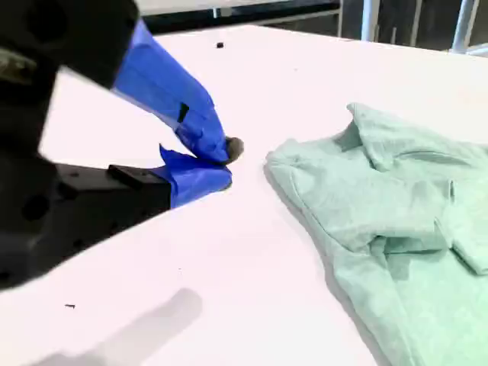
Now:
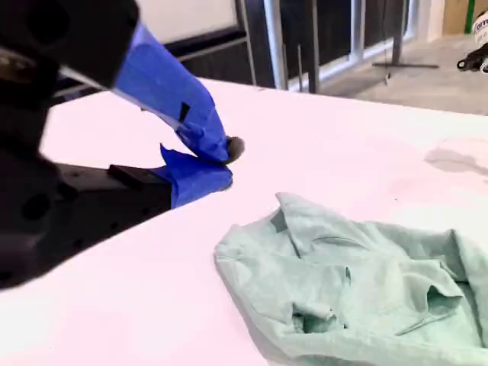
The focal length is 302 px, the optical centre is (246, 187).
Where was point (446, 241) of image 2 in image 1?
out of view
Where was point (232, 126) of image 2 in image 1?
[306, 64]
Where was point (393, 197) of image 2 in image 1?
out of view
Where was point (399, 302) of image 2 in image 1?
out of view
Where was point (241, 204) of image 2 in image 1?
[301, 122]
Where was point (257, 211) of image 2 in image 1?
[320, 130]
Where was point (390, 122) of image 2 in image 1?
out of view
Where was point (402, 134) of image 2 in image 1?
out of view
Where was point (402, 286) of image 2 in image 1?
out of view
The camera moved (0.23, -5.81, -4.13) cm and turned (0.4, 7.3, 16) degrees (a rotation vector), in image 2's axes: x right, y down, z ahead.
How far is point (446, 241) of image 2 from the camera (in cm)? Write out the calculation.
Same point in image 1: out of view, so can't triangulate
Depth by eye ≈ 15.4 cm
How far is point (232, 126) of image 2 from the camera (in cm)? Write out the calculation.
Same point in image 1: (306, 64)
Lens distortion: small
Corrected for the turn = (306, 64) rotated by (-0.4, -7.3, -16) degrees = (232, 61)
Parallax in y = 61 - 126 = -65 px
Pixels from centre = 61 - 187 = -126 px
Depth = (focal length · move down - pixels from centre · move ahead) / parallax = (302 · (-5.81) - (-126) · (-4.13)) / (-65) = (-1754.62 - 520.38) / (-65) = -2275 / (-65) = 35.0 cm
